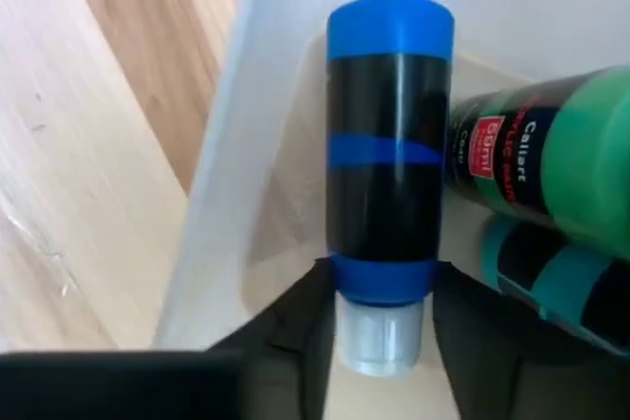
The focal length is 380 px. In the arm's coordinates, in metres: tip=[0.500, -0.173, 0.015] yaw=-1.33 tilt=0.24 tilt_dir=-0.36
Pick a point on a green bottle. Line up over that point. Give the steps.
Green bottle: at (571, 128)
Where the gripper would land: (386, 277)
Gap right in the image ≈ 0.022 m
Gap up in the image ≈ 0.040 m
Image right, in the arm's axes = (cos(yaw), sin(yaw)) = (cos(-1.33), sin(-1.33)) = (0.238, -0.971)
Image up, in the arm's axes = (-sin(yaw), cos(yaw)) = (0.971, 0.238)
Move = gap right × image right + gap up × image up = 0.022 × (0.238, -0.971) + 0.040 × (0.971, 0.238) = (0.044, -0.012) m
New position = tip + move = (0.500, -0.173) + (0.044, -0.012) = (0.544, -0.185) m
Distance to move = √(0.044² + (-0.012)²) = 0.046 m
Lined up already (within 0.02 m)? 0.046 ≥ 0.02, so no
